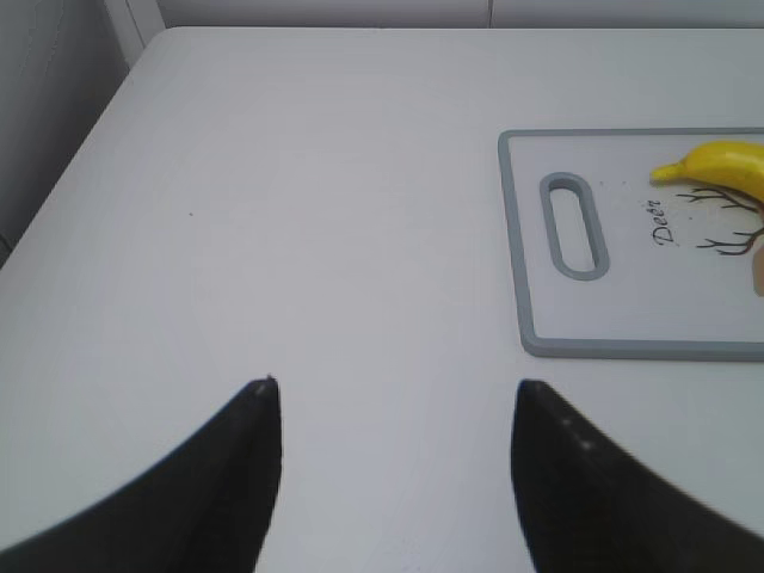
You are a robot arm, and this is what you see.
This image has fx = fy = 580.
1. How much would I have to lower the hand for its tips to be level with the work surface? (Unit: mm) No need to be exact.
The drop is 214mm.
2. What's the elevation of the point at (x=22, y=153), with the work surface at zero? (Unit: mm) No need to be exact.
It's 0mm up.
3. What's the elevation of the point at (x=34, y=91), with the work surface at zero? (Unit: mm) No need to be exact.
Its height is 28mm.
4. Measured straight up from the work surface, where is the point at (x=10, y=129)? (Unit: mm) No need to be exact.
Its height is 23mm.
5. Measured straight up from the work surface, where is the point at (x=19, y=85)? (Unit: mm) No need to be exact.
Its height is 43mm.
